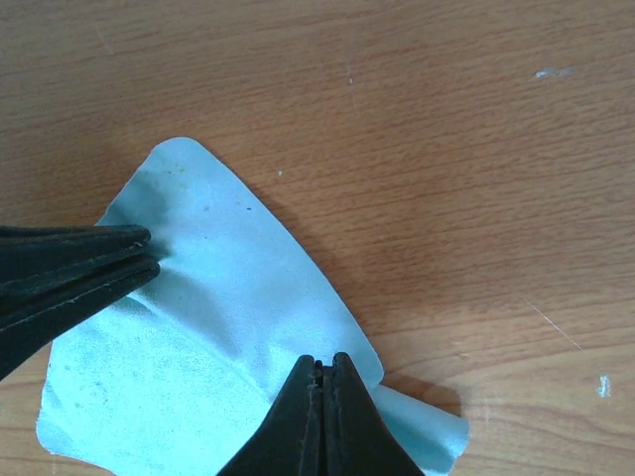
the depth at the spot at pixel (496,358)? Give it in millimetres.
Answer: It's 114 millimetres away.
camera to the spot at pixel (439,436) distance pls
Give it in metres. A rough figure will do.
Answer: 0.12 metres or so.
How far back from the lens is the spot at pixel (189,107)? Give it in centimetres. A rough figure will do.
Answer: 12 centimetres from the camera.
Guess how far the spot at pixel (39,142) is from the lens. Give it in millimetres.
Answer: The spot at pixel (39,142) sits about 126 millimetres away.
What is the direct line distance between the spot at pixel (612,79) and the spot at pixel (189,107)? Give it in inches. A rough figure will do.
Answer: Around 5 inches.
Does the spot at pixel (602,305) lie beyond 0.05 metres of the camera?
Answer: yep
